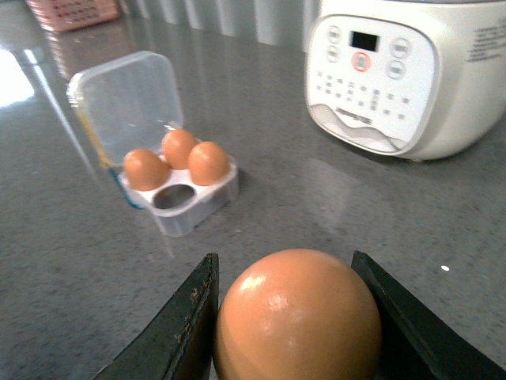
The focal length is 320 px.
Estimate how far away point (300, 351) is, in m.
0.066
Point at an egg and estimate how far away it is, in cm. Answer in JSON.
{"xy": [299, 316], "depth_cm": 6.9}
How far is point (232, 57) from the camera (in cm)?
70.8
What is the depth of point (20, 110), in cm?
58.9
